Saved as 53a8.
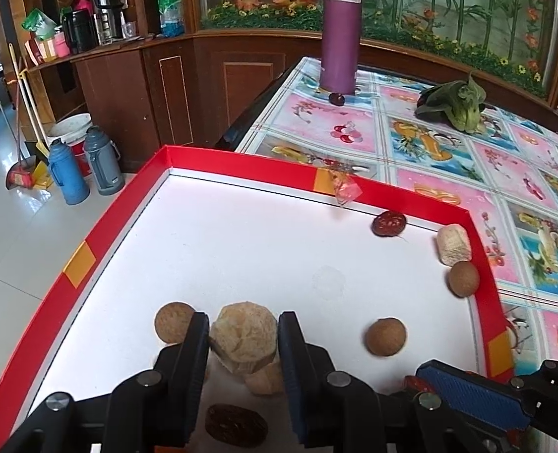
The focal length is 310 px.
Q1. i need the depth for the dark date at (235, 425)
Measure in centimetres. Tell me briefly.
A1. The depth is 10.7 centimetres.

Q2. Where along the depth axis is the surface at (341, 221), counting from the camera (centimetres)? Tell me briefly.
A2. It's 22.6 centimetres away.

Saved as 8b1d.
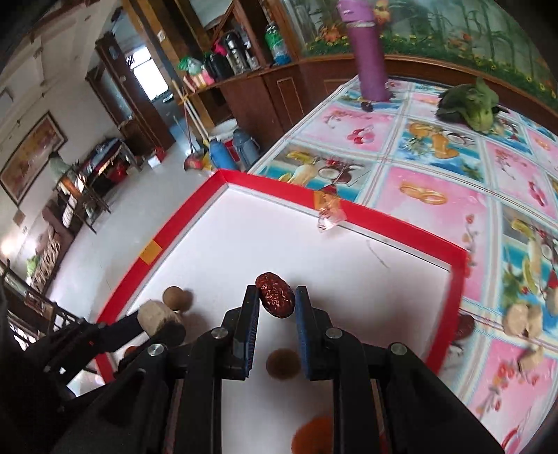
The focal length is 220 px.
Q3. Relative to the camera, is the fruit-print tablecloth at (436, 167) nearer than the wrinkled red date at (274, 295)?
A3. nope

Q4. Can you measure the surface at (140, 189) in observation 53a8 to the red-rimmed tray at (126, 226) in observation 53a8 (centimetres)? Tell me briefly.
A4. Estimated: 3.1 centimetres.

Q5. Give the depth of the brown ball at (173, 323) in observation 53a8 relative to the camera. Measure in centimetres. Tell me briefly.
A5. Roughly 13.5 centimetres from the viewpoint.

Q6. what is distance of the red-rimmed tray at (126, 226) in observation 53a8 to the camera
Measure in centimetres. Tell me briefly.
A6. Estimated at 19.2 centimetres.

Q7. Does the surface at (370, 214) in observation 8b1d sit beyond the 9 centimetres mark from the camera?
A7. yep

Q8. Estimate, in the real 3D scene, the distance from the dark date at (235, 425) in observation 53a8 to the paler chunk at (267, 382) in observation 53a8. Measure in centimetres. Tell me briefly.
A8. 2.3 centimetres

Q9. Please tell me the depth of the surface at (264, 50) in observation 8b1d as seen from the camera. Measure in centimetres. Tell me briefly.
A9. It's about 100.7 centimetres away.

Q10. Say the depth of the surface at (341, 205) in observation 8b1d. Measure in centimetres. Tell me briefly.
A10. About 16.2 centimetres from the camera.

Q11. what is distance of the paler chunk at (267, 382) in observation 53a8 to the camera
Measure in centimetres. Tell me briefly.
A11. 11.7 centimetres, roughly.

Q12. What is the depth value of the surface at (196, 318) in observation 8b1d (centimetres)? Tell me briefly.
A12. Roughly 16.3 centimetres.

